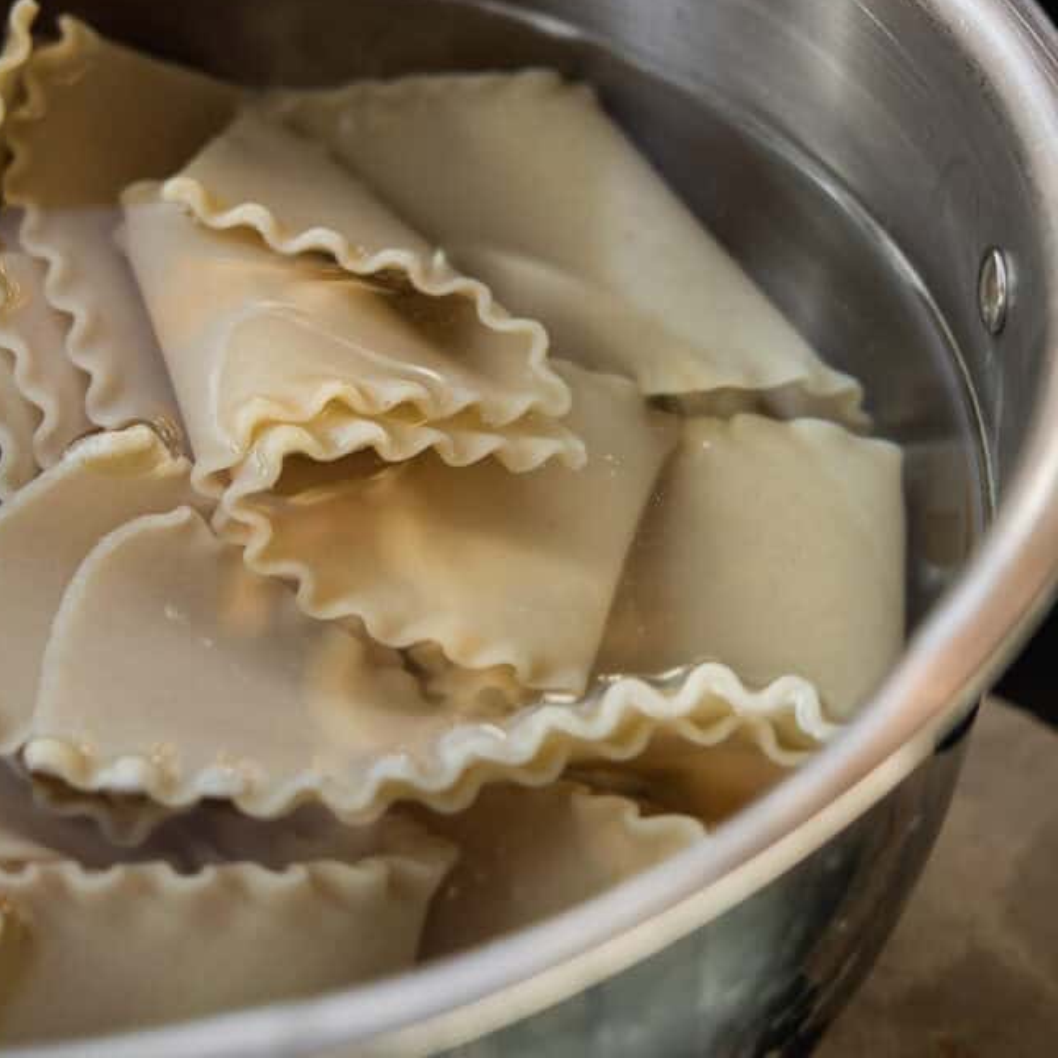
Q: Camera-to-lasagna noodle near (319, 697) range (m)?
A: 0.398
